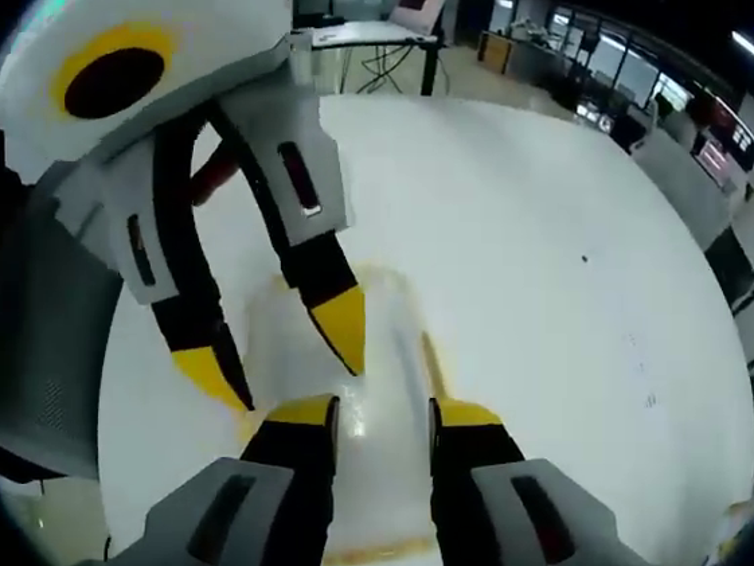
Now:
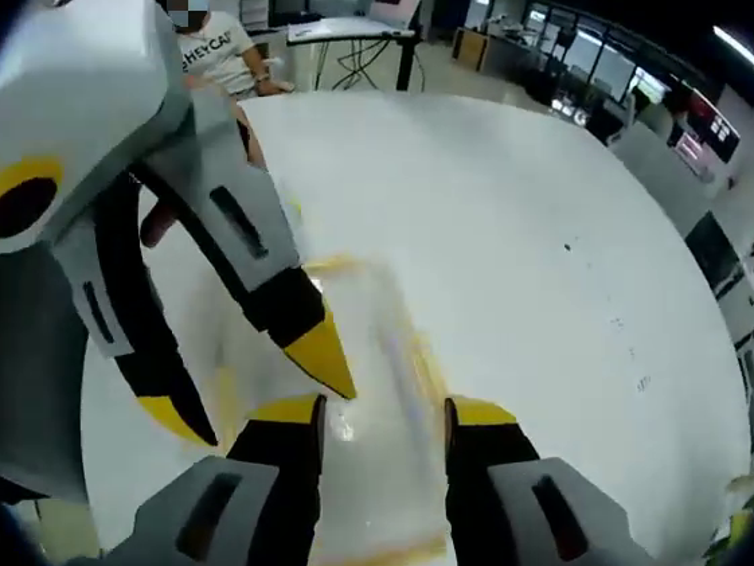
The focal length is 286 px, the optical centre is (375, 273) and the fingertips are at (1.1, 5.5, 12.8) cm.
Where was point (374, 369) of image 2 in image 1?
[387, 370]
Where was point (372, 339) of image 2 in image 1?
[388, 341]
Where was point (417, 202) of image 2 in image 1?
[438, 210]
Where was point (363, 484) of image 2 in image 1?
[369, 477]
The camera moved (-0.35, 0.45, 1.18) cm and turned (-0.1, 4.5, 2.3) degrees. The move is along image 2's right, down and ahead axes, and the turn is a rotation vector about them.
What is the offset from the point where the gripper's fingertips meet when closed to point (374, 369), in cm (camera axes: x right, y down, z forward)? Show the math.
Same point in image 1: (387, 370)
Lens distortion: small
With the camera's turn undone = (387, 370) rotated by (0.1, -4.5, -2.3) degrees = (368, 369)
Disparity in x = 368 - 374 = -6 px, too small to triangulate
Depth by eye ≈ 21.0 cm
Right of the camera ≈ -0.1 cm
Down from the camera ≈ 7.3 cm
From the fingertips = (right, down, depth) - fingertips = (-0.1, 7.3, 21.0) - (1.1, 5.5, 12.8) = (-1.2, 1.8, 8.2) cm
Is that point where the fingertips would close? no
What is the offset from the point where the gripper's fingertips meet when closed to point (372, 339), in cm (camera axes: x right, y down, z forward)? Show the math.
Same point in image 1: (388, 341)
Lens distortion: small
With the camera's turn undone = (388, 341) rotated by (0.1, -4.5, -2.3) degrees = (368, 340)
Disparity in x = 368 - 372 = -4 px, too small to triangulate
Depth by eye ≈ 22.4 cm
Right of the camera = (x - centre x) · depth / focal length = (372 - 375) · 22.4 / 286 = -0.2 cm
Down from the camera = (y - centre y) · depth / focal length = (339 - 273) · 22.4 / 286 = 5.2 cm
From the fingertips = (right, down, depth) - fingertips = (-0.2, 5.2, 22.4) - (1.1, 5.5, 12.8) = (-1.3, -0.3, 9.6) cm
Is that point where the fingertips would close? no
